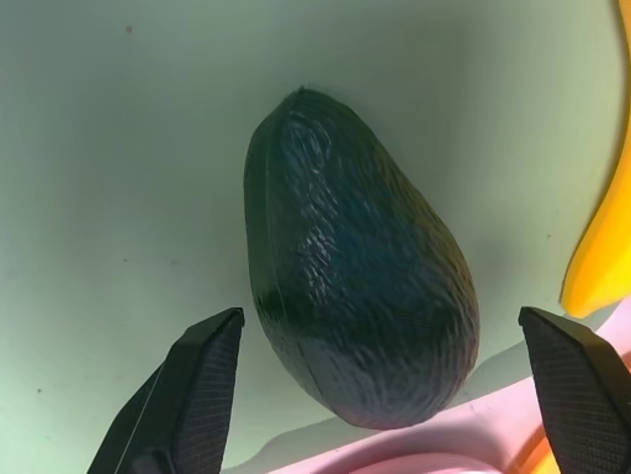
For the avocado at column 349, row 247, the width is 5.4 cm.
Measured along its longest side, the avocado at column 349, row 247 is about 8.8 cm.
